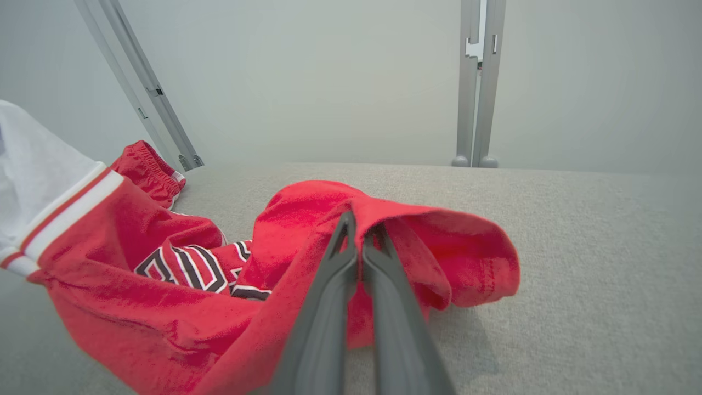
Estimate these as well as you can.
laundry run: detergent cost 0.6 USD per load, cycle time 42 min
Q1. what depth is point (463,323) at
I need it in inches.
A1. 8.0 inches

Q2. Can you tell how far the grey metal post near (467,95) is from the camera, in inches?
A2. 23.4 inches

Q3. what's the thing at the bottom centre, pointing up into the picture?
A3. a pair of grey gripper fingers

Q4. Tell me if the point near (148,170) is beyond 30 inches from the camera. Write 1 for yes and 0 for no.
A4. 0

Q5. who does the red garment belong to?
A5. Can't tell who owns it from the photo.

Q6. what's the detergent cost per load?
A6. Detergent is 0.6 USD per load.

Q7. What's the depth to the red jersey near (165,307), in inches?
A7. 7.0 inches

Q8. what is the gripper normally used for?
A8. It's for grasping and moving things.

